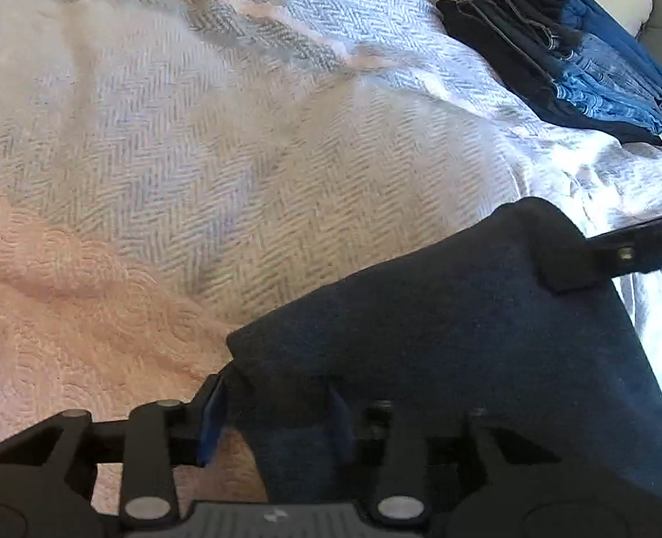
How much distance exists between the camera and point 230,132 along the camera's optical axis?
23.5 cm

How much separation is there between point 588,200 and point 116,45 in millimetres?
395

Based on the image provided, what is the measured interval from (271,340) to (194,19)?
274 mm

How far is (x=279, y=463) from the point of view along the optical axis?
13.5cm

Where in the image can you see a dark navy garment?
(457, 351)

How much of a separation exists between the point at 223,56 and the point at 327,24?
0.386 feet

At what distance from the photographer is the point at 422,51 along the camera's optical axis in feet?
1.213

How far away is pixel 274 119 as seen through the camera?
25.3 cm

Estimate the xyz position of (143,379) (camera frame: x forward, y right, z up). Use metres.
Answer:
(0.158, -0.075, -0.044)

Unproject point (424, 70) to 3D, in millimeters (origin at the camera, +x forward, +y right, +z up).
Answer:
(348, 86, 176)

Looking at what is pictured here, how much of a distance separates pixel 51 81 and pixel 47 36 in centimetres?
6.8

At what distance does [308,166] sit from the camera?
243mm

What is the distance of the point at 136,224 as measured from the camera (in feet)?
0.614

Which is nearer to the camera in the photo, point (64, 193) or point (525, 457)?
point (525, 457)

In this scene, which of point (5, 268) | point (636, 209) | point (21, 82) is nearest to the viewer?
point (5, 268)

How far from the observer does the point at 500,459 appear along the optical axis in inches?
2.95

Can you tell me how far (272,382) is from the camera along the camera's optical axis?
140 millimetres

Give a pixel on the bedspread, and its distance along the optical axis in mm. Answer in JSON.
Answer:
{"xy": [177, 155], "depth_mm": 214}

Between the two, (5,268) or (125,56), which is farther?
(125,56)
